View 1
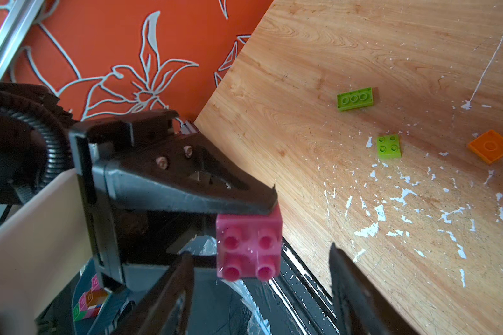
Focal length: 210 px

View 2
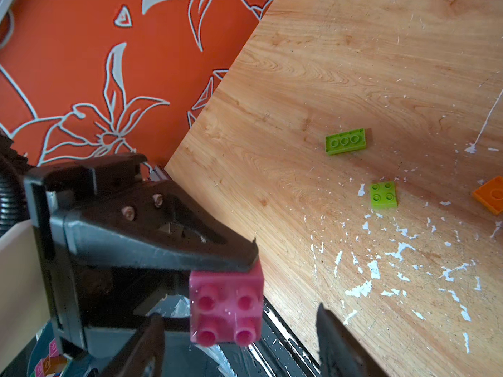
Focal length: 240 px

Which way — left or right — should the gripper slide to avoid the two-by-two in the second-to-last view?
left
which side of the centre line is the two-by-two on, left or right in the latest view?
right
